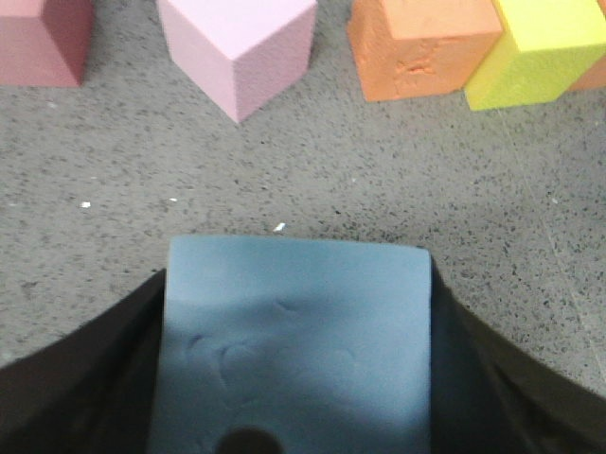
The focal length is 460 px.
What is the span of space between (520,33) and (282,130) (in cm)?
13.9

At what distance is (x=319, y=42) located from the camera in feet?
1.01

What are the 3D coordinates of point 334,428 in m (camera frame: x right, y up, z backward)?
(0.006, -0.045, -0.095)

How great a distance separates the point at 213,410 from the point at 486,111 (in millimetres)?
266

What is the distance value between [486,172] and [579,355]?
0.11m

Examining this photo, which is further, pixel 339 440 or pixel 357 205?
pixel 357 205

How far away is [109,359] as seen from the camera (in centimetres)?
7.8

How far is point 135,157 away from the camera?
266mm

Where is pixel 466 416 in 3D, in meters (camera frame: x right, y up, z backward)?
(0.029, -0.038, -0.084)

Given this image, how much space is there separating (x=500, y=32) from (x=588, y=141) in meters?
0.10

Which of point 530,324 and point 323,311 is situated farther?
point 530,324

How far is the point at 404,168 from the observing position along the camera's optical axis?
0.28 m

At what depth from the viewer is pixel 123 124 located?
27.3cm

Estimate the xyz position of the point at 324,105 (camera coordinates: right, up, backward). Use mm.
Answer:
(13, 63, -290)

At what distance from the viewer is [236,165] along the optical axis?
10.62 inches

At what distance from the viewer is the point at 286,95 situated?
0.951 feet

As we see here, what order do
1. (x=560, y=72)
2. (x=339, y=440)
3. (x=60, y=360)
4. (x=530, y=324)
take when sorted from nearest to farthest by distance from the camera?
(x=60, y=360) → (x=339, y=440) → (x=530, y=324) → (x=560, y=72)

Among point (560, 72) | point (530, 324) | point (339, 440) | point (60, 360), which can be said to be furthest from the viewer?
point (560, 72)

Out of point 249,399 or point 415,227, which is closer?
point 249,399

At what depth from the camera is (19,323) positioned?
22.9cm

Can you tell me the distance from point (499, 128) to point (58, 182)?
26.4 centimetres

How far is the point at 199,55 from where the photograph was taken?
25.0 cm

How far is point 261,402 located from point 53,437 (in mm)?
41
